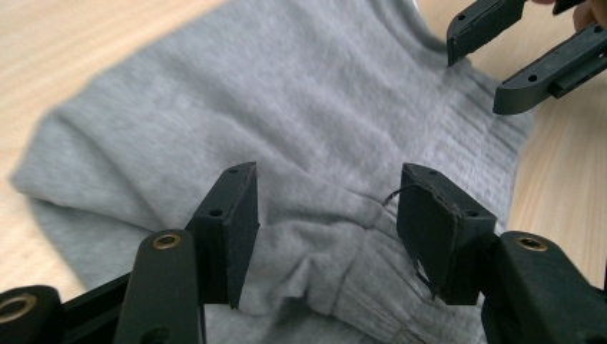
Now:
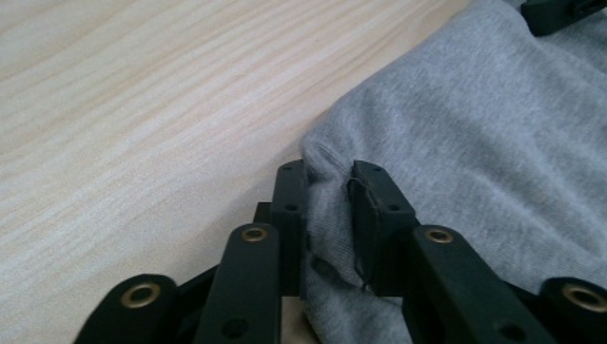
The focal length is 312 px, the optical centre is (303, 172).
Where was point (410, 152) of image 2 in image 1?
[182, 111]
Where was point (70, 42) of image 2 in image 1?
out of view
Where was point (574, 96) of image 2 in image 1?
[354, 55]
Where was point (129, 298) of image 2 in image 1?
on the gripper
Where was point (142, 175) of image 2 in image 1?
out of view
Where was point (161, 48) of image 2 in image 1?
out of view
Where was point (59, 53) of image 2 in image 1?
out of view
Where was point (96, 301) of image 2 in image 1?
out of view
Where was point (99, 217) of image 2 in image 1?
out of view
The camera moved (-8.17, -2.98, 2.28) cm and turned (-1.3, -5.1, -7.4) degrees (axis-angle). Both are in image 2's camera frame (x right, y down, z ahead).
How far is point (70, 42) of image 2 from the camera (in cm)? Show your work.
Match in image 1: out of view, so can't triangulate
Depth by eye ≈ 13.3 cm
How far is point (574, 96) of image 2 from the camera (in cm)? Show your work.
Match in image 1: (354, 55)
Lens distortion: small
Without the rotation = (354, 55) rotated by (1.3, 5.1, 7.4) degrees = (399, 54)
Parallax in x = 399 - 574 = -175 px
Pixels from centre = 399 - 303 = 96 px
Depth = (focal length × move right - pixels from centre × move ahead) / parallax = (312 × (-8.17) - 96 × 2.28) / (-175) = (-2549.04 - 218.88) / (-175) = -2767.92 / (-175) = 15.8 cm
